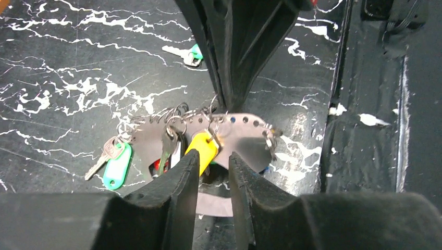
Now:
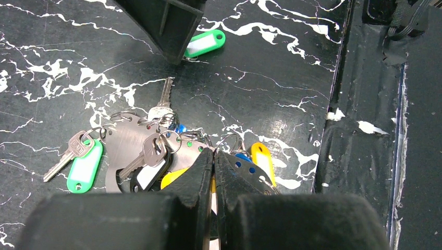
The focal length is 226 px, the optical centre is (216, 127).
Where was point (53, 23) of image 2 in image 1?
[82, 47]
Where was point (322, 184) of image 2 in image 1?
[327, 175]
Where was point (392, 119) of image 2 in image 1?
[394, 110]
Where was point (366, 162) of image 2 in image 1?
[369, 152]
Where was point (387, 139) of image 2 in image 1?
[389, 129]
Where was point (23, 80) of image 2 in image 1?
[61, 98]
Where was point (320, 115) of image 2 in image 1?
[322, 111]
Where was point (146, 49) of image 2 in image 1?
[161, 63]
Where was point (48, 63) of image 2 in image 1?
[80, 81]
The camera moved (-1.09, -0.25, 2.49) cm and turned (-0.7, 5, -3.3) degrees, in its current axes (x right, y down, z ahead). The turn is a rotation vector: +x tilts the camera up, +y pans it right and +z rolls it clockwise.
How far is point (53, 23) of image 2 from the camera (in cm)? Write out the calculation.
Same point in image 1: (82, 47)
Lens distortion: small
With the camera's turn undone = (82, 47) rotated by (0.7, -5, 3.3) degrees = (58, 30)
Shift in y = 30 - 23 = 7 px, too small to triangulate
Estimated depth ≈ 24.3 cm
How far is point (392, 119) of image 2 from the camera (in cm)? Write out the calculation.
Same point in image 1: (394, 110)
Lens distortion: small
With the camera's turn undone = (394, 110) rotated by (0.7, -5, 3.3) degrees = (365, 117)
Shift in x = 365 - 392 = -27 px
Pixels from centre = 365 - 216 = 149 px
Depth = (focal length * move right - pixels from centre * move ahead) / shift = (226 * (-1.09) - 149 * 2.49) / (-27) = (-246.34 - 371.01) / (-27) = -617.35 / (-27) = 22.9 cm
